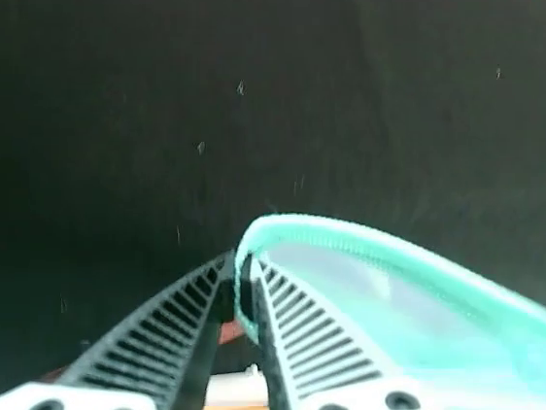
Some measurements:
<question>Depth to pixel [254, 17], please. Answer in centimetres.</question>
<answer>32.7</answer>
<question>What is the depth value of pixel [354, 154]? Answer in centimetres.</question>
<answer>33.2</answer>
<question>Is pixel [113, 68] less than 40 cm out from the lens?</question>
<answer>yes</answer>
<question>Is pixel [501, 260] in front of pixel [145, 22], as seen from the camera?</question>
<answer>no</answer>
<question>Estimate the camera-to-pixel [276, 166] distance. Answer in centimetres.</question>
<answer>31.3</answer>
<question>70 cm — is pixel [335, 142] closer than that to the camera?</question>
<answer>yes</answer>
